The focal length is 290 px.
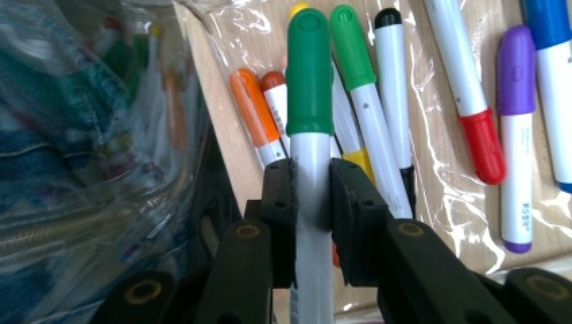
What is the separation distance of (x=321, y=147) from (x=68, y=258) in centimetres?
17.1

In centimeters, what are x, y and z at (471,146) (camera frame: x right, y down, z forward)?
(11.0, -0.9, 17.3)

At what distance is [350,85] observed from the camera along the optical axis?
0.165 metres

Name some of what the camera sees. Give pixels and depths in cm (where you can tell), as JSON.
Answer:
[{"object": "soft plastic wall", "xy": [101, 135]}, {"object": "green-capped marker", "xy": [309, 87], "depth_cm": 10.8}]

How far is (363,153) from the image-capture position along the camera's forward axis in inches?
6.89

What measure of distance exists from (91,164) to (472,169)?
26.1 cm

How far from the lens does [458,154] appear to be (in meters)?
0.185

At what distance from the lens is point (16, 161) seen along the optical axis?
0.168m

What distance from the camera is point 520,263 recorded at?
199 mm

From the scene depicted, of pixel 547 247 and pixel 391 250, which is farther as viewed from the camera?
pixel 547 247

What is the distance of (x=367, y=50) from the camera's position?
17.4cm

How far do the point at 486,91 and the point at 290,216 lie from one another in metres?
0.163

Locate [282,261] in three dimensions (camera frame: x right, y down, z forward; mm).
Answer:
(-1, 26, 78)

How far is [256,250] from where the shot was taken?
0.064 m

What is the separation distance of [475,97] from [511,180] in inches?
2.20

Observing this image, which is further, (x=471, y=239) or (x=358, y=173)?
(x=471, y=239)

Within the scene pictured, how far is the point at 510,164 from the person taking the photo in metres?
0.171
